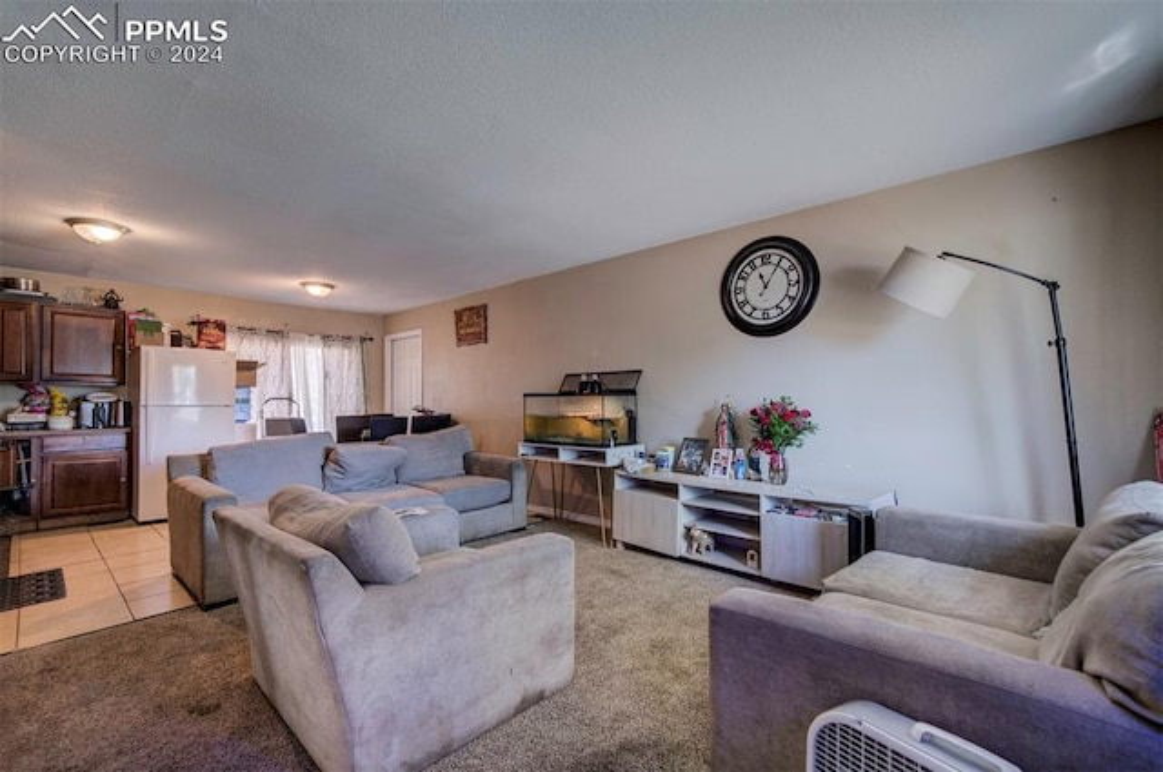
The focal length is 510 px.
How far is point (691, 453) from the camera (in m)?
3.53
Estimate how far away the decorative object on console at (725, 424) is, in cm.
337.1
